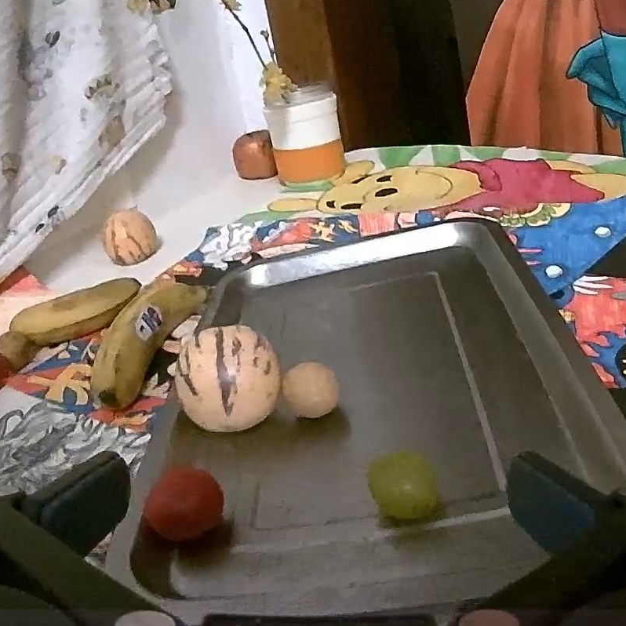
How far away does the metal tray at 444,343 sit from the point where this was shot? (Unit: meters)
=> Approximately 0.310 meters.
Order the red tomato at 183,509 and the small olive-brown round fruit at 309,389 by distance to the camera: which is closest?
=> The red tomato is closer to the camera.
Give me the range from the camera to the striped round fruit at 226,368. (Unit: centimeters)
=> Roughly 26.0 centimeters from the viewpoint.
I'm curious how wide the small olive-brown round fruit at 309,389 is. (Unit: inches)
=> Around 1.0 inches, I'd say.
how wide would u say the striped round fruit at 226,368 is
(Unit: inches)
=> It's about 1.9 inches across.
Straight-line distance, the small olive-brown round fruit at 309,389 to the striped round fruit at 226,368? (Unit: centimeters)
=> That's roughly 4.0 centimeters.
